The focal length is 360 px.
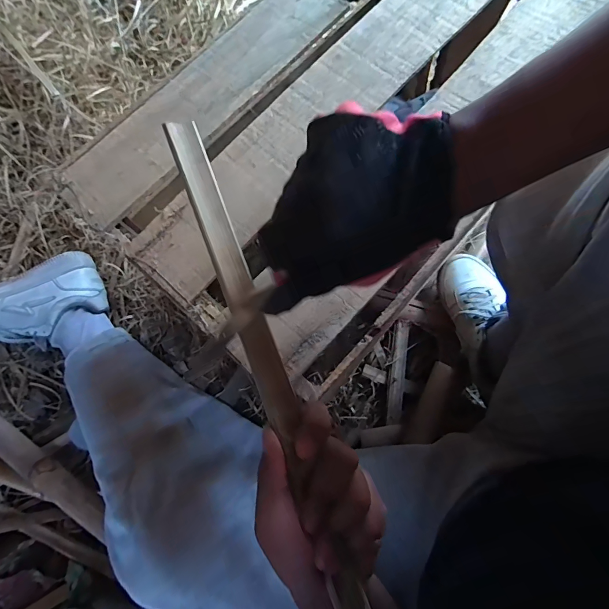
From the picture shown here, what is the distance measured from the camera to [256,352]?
25.2cm

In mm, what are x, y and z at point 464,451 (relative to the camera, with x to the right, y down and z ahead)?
(194, 179, 442)

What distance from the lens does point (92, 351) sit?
595mm

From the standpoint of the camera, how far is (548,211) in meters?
0.38

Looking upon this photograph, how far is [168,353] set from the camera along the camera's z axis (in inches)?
27.44

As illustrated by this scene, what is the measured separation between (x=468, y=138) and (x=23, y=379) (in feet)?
2.73

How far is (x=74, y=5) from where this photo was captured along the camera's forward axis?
70.6 cm

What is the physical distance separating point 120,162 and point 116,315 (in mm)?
417

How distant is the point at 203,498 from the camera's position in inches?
19.31

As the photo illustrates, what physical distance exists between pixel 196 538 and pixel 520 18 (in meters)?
0.72

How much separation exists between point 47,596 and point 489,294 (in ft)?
2.90

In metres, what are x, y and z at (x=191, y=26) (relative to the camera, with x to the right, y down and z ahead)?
(-0.224, -0.551, 0.721)

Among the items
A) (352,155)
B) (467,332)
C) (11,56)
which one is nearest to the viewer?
(352,155)

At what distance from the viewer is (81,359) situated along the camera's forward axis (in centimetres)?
60.3

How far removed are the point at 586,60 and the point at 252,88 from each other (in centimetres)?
29.7

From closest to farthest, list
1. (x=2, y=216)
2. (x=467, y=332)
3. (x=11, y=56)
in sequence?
(x=467, y=332) → (x=11, y=56) → (x=2, y=216)

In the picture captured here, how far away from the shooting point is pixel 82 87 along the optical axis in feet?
2.25

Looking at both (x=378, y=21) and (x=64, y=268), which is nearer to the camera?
(x=378, y=21)

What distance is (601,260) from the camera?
282mm

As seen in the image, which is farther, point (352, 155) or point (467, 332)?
point (467, 332)

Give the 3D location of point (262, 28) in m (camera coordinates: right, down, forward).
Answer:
(-0.048, -0.315, 0.414)

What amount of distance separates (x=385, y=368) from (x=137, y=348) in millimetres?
449

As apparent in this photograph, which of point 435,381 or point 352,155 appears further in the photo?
point 435,381
